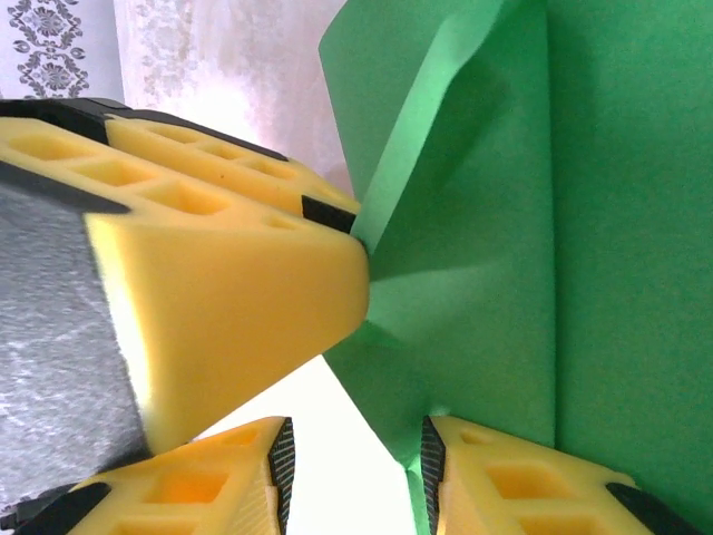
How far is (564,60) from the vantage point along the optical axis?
0.066 meters

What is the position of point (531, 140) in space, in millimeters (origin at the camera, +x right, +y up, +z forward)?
(28, 21, 70)

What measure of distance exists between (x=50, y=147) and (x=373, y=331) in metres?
0.063

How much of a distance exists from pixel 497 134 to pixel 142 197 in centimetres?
5.4

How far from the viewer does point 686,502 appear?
6.0cm

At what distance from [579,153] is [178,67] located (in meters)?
0.282

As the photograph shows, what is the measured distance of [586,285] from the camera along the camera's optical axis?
0.224 feet

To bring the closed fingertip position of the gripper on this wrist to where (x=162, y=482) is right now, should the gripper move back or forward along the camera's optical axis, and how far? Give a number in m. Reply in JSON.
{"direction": "back", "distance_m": 0.025}

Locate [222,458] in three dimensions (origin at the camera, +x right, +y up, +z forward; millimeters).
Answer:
(-22, -31, 72)

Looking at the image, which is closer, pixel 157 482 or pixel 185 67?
pixel 157 482

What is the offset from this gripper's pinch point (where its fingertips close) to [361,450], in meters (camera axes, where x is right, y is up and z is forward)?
(0.001, -0.022, 0.046)

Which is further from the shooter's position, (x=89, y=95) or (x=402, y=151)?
(x=89, y=95)

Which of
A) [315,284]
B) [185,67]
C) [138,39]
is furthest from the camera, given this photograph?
[138,39]

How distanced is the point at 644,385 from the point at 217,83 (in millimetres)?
217

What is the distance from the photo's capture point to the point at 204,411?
6.1 cm

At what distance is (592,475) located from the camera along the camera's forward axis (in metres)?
0.065

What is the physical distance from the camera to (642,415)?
0.209ft

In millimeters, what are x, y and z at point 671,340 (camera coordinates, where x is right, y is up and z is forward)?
(43, -9, 59)

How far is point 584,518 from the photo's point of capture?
0.187 feet

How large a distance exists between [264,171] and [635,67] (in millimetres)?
69

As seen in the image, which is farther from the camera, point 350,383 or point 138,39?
point 138,39

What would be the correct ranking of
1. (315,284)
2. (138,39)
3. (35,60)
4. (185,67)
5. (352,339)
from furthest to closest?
(35,60) → (138,39) → (185,67) → (352,339) → (315,284)

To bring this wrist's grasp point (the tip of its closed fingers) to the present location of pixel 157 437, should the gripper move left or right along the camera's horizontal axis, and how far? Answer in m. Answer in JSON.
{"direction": "left", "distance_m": 0.027}

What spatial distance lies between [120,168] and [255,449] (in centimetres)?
5.1

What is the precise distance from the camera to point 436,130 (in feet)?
0.229

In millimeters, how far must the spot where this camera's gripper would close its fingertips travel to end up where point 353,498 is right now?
69

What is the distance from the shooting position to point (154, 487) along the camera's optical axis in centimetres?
6.6
